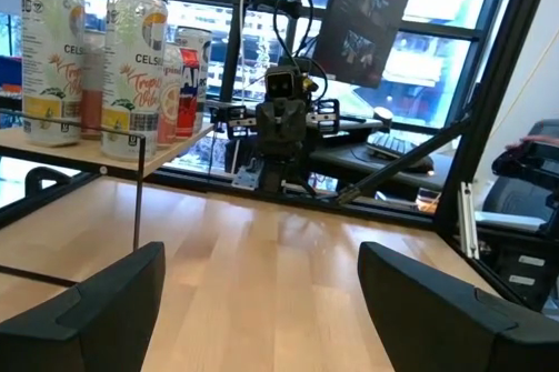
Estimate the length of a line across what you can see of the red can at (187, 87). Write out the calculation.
True span ~ 11.7 cm
Endpoints: (185, 138), (190, 48)
Span in the image = sqrt((190 - 185)**2 + (138 - 48)**2) = 90 px
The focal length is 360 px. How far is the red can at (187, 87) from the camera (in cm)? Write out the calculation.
Distance = focal length * true span / span in the image = 360 * 11.7 / 90 = 46.8 cm
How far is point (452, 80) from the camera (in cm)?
321.3
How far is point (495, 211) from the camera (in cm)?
161.1
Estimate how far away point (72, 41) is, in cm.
35.1
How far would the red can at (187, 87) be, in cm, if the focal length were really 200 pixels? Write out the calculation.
Distance = focal length * true span / span in the image = 200 * 11.7 / 90 = 26.0 cm
